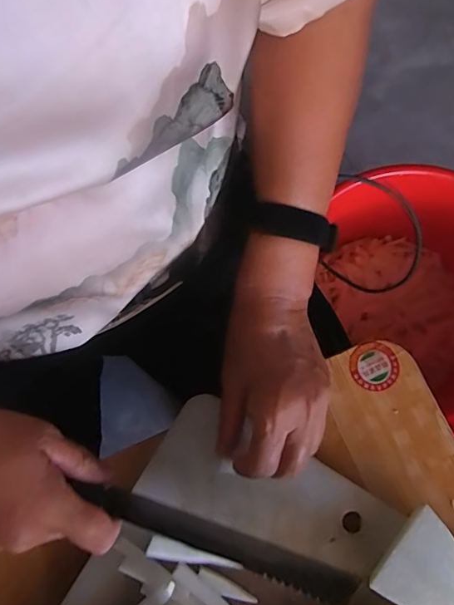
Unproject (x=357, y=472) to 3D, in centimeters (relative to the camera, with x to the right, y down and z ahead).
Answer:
(10.5, 13.5, 37.3)

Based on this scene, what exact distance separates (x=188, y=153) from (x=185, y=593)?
296 mm

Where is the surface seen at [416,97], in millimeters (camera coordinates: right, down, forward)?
(446, -484, 1077)

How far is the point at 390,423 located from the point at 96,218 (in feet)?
0.928

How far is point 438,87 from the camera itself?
3.555 ft

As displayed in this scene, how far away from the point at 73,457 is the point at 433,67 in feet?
3.893

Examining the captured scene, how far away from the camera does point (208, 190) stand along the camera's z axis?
0.316 metres

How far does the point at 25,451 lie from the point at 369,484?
254 millimetres

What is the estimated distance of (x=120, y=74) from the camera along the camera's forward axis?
0.610ft

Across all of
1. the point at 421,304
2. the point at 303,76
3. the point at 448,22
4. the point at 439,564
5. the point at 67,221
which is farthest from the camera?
the point at 448,22

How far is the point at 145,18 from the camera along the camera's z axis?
0.178m

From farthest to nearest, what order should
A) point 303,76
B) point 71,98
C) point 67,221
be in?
1. point 303,76
2. point 67,221
3. point 71,98

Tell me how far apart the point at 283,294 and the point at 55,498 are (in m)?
0.186

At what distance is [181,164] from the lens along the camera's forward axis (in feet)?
0.939

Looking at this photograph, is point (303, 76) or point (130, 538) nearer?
point (303, 76)

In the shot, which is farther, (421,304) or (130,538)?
(421,304)

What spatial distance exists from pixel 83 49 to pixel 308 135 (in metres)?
0.162

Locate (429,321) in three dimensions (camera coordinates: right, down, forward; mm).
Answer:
(344, 31, 785)

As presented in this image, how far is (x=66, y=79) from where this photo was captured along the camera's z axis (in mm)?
177

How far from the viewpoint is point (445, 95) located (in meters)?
1.078

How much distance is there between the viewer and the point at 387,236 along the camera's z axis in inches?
31.85

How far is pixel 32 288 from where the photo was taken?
0.261m
